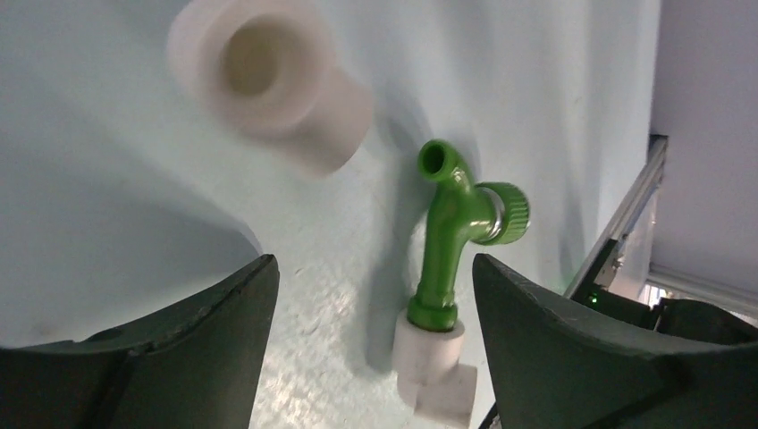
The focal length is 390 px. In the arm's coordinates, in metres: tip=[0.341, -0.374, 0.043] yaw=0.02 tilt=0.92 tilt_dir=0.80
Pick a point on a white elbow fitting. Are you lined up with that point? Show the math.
White elbow fitting: pixel (435, 380)
Spot straight below the gripper: (327, 240)
Gap right in the picture: about 0.040 m
Gap up in the picture: about -0.078 m
Picture right, in the arm's axes = (cos(yaw), sin(yaw)) = (cos(0.02), sin(0.02)) = (1.000, 0.020)
Picture up, in the arm's axes = (-sin(yaw), cos(yaw)) = (-0.020, 1.000)
Move = gap right * picture right + gap up * picture up = 0.040 * (1.000, 0.020) + (-0.078) * (-0.020, 1.000) = (0.042, -0.077) m
New position = tip + move = (0.341, -0.374) + (0.042, -0.077) = (0.383, -0.451) m
Length of the move = sqrt(0.042^2 + (-0.077)^2) = 0.088 m
Lined up (within 0.02 m)? 0.088 >= 0.02, so no
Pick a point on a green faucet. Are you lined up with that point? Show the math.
Green faucet: pixel (477, 212)
Spot straight below the gripper: (327, 240)
Gap right in the picture: about 0.075 m
Gap up in the picture: about 0.003 m
Picture right, in the arm's axes = (cos(yaw), sin(yaw)) = (cos(0.02), sin(0.02)) = (1.000, 0.020)
Picture up, in the arm's axes = (-sin(yaw), cos(yaw)) = (-0.020, 1.000)
Move = gap right * picture right + gap up * picture up = 0.075 * (1.000, 0.020) + 0.003 * (-0.020, 1.000) = (0.075, 0.005) m
New position = tip + move = (0.341, -0.374) + (0.075, 0.005) = (0.416, -0.369) m
Length of the move = sqrt(0.075^2 + 0.005^2) = 0.075 m
Lined up (within 0.02 m)? 0.075 >= 0.02, so no
